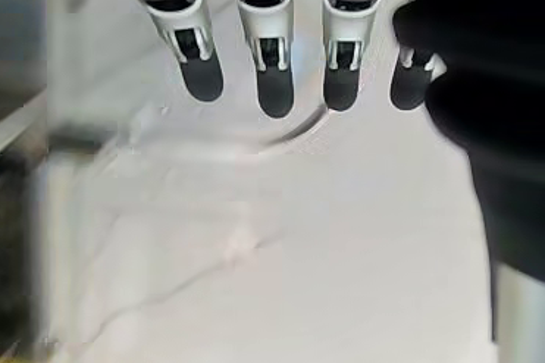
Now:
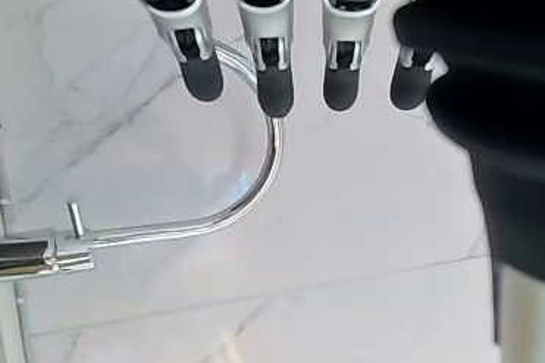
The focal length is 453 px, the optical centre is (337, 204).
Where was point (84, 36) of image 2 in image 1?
out of view
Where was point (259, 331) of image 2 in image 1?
[276, 251]
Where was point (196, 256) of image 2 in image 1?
[234, 173]
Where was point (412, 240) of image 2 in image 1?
[441, 205]
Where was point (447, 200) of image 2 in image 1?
hidden
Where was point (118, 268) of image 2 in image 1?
[162, 167]
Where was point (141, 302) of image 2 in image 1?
[178, 201]
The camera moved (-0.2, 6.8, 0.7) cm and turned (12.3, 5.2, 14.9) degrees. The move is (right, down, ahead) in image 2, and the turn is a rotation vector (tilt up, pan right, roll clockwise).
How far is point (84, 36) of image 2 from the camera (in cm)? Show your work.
Same point in image 1: out of view, so can't triangulate
Depth ≈ 52.7 cm
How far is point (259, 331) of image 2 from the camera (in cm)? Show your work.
Same point in image 1: (276, 251)
Lens distortion: small
Without the rotation = (276, 251) rotated by (-12.3, -5.2, -14.9) degrees = (258, 375)
Parallax in y = 375 − 331 = 44 px
Pixels from centre = 375 − 204 = 171 px
Depth = (focal length × move down − pixels from centre × move ahead) / parallax = (453 × 6.8 − 171 × 0.7) / 44 = (3080.4 − 119.7) / 44 = 2960.7 / 44 = 67.3 cm
